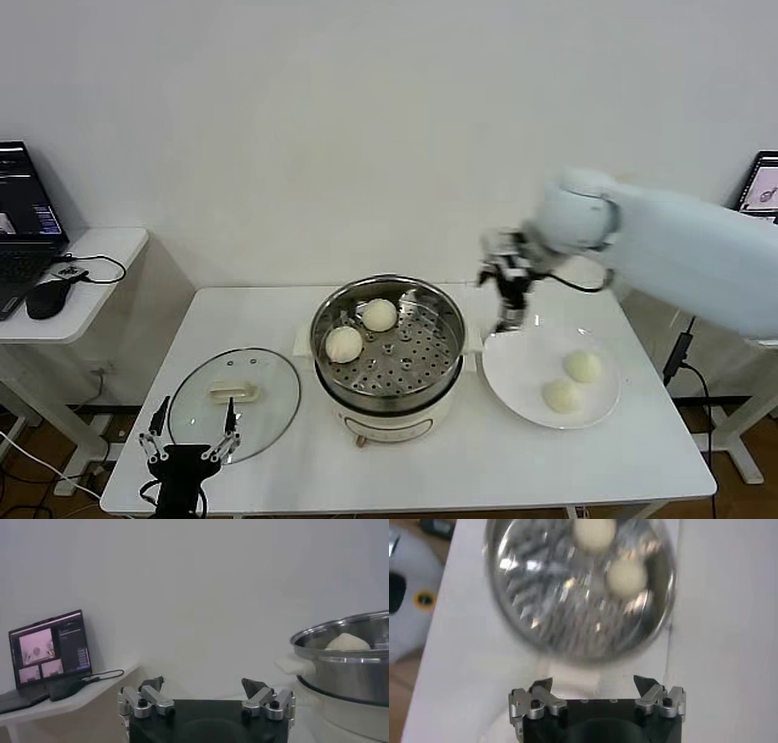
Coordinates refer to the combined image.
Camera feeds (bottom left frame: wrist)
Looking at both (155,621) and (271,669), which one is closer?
(271,669)

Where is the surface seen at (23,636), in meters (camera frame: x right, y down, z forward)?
(-0.721, 0.010, 0.836)

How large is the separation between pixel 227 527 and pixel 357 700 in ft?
2.110

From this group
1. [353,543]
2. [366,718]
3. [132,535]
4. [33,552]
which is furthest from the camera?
[33,552]

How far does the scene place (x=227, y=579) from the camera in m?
0.713

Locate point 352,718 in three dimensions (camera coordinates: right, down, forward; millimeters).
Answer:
(226, 120, 284)

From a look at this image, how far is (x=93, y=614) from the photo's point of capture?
803 mm

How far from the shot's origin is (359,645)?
0.390 m

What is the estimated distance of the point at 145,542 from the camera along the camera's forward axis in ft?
2.476

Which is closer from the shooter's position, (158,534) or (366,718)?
(366,718)

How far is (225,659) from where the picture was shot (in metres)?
0.728

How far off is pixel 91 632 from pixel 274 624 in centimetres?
70.5

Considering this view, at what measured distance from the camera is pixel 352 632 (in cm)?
45.0

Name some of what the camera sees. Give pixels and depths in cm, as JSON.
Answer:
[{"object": "steamer wall", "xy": [346, 671], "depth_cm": 27.0}]

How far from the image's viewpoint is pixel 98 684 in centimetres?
58.0

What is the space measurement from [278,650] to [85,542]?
84.7cm

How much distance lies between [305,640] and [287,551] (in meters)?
0.376

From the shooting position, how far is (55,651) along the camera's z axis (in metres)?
0.797
